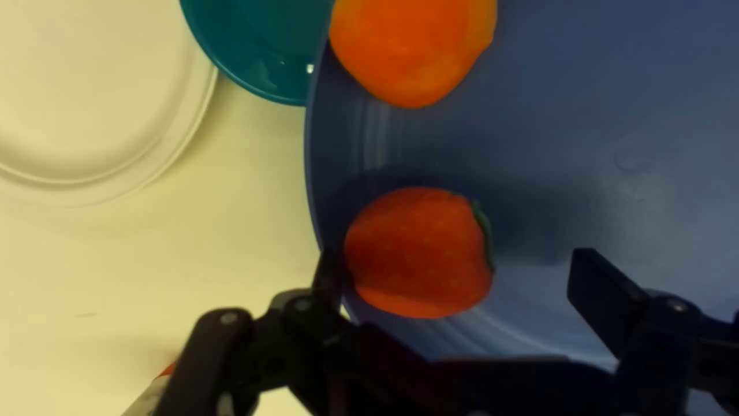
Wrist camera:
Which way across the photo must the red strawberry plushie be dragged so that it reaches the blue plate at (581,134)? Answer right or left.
right
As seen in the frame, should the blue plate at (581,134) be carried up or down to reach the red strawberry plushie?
down
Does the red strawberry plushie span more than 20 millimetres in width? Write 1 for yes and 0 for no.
1
